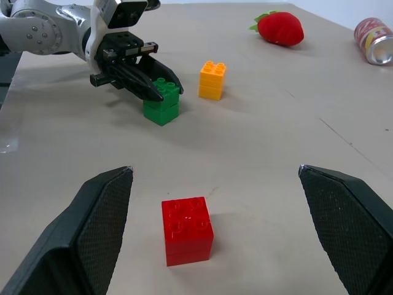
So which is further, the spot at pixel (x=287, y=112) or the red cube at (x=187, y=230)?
The spot at pixel (x=287, y=112)
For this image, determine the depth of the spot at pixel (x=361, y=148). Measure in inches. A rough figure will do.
Approx. 11 inches
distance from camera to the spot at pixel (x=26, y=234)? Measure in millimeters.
Approx. 180 millimeters
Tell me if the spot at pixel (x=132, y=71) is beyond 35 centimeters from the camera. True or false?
False
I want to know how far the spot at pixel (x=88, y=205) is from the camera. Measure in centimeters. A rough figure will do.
Approx. 7 centimeters
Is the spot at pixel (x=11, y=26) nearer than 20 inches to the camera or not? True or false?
True
